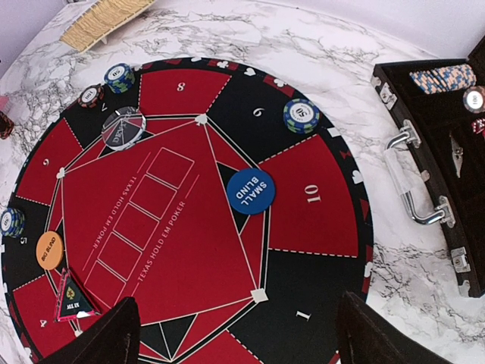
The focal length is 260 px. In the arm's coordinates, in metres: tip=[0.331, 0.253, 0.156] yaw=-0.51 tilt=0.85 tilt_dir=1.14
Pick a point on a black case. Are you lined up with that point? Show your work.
Black case: pixel (436, 114)
Spot straight below the gripper: (252, 296)
Gap right in the picture ≈ 0.245 m
Gap up in the picture ≈ 0.185 m
Picture right, in the arm's axes = (cos(yaw), sin(yaw)) = (cos(-0.51), sin(-0.51)) = (0.873, -0.488)
Picture up, in the arm's axes = (-sin(yaw), cos(yaw)) = (0.488, 0.873)
Move = gap right × picture right + gap up × picture up = 0.245 × (0.873, -0.488) + 0.185 × (0.488, 0.873) = (0.304, 0.042) m
New position = tip + move = (0.331, 0.253) + (0.304, 0.042) = (0.635, 0.295) m
Length of the move = √(0.304² + 0.042²) = 0.307 m
Lined up (within 0.02 m)? 0.307 ≥ 0.02, so no
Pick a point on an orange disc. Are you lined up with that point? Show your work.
Orange disc: pixel (49, 252)
Spot straight below the gripper: (252, 296)
Gap right in the picture ≈ -0.244 m
Gap up in the picture ≈ 0.032 m
Picture right, in the arm's axes = (cos(yaw), sin(yaw)) = (cos(-0.51), sin(-0.51)) = (0.873, -0.488)
Picture up, in the arm's axes = (-sin(yaw), cos(yaw)) = (0.488, 0.873)
Move = gap right × picture right + gap up × picture up = -0.244 × (0.873, -0.488) + 0.032 × (0.488, 0.873) = (-0.197, 0.147) m
New position = tip + move = (0.331, 0.253) + (-0.197, 0.147) = (0.134, 0.400) m
Length of the move = √((-0.197)² + 0.147²) = 0.246 m
Lined up (within 0.02 m)? 0.246 ≥ 0.02, so no
